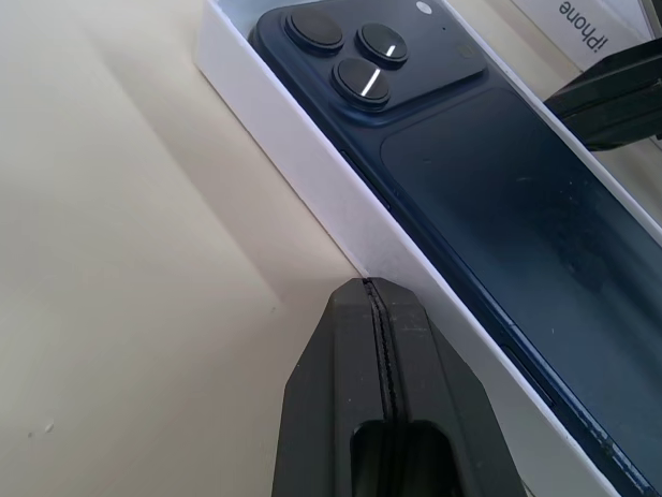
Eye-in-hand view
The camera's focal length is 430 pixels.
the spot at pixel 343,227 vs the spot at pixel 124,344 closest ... spot at pixel 124,344
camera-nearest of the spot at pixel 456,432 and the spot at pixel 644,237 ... spot at pixel 456,432
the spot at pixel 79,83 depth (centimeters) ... 11
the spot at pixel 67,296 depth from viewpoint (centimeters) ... 8
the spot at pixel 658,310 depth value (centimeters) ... 11
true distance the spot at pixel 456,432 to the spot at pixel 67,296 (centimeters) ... 8
